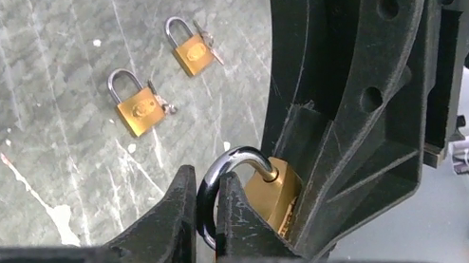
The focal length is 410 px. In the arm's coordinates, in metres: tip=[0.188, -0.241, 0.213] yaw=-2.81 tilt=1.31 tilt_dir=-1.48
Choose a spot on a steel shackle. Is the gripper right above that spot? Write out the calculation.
Steel shackle: at (242, 155)
Where the gripper would land: (40, 220)
Gap right in the image ≈ 0.003 m
Gap up in the image ≈ 0.006 m
Image right, in the arm's axes = (cos(yaw), sin(yaw)) = (cos(-2.81), sin(-2.81)) = (-0.946, -0.326)
Image up, in the arm's axes = (-sin(yaw), cos(yaw)) = (0.326, -0.946)
Move = gap right × image right + gap up × image up = 0.003 × (-0.946, -0.326) + 0.006 × (0.326, -0.946) = (-0.001, -0.007) m
New position = tip + move = (0.188, -0.241) + (-0.001, -0.007) = (0.187, -0.248) m
Length of the move = √((-0.001)² + (-0.007)²) = 0.007 m
Lined up (within 0.02 m)? 0.007 < 0.02, so yes
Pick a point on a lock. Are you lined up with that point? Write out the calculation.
Lock: at (272, 187)
Where the gripper would land: (40, 220)
Gap right in the image ≈ 0.024 m
Gap up in the image ≈ -0.002 m
Image right, in the arm's axes = (cos(yaw), sin(yaw)) = (cos(-2.81), sin(-2.81)) = (-0.946, -0.326)
Image up, in the arm's axes = (-sin(yaw), cos(yaw)) = (0.326, -0.946)
Move = gap right × image right + gap up × image up = 0.024 × (-0.946, -0.326) + (-0.002) × (0.326, -0.946) = (-0.023, -0.006) m
New position = tip + move = (0.188, -0.241) + (-0.023, -0.006) = (0.165, -0.247) m
Length of the move = √((-0.023)² + (-0.006)²) = 0.024 m
Lined up (within 0.02 m)? 0.024 ≥ 0.02, so no
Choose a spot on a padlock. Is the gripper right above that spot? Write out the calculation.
Padlock: at (141, 111)
Where the gripper would land: (40, 220)
Gap right in the image ≈ 0.065 m
Gap up in the image ≈ 0.096 m
Image right, in the arm's axes = (cos(yaw), sin(yaw)) = (cos(-2.81), sin(-2.81)) = (-0.946, -0.326)
Image up, in the arm's axes = (-sin(yaw), cos(yaw)) = (0.326, -0.946)
Move = gap right × image right + gap up × image up = 0.065 × (-0.946, -0.326) + 0.096 × (0.326, -0.946) = (-0.030, -0.112) m
New position = tip + move = (0.188, -0.241) + (-0.030, -0.112) = (0.158, -0.353) m
Length of the move = √((-0.030)² + (-0.112)²) = 0.116 m
Lined up (within 0.02 m)? 0.116 ≥ 0.02, so no
